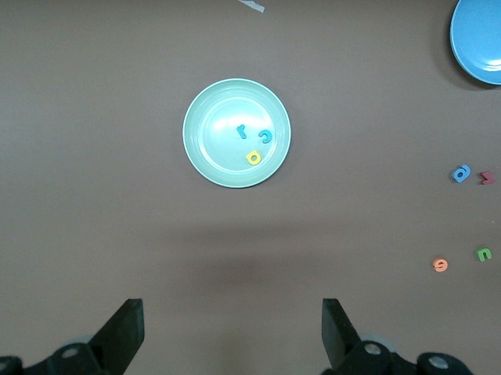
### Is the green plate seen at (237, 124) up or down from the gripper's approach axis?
up

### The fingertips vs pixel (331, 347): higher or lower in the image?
higher

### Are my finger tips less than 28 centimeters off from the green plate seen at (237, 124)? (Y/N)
N

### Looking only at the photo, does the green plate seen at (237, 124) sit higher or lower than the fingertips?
higher

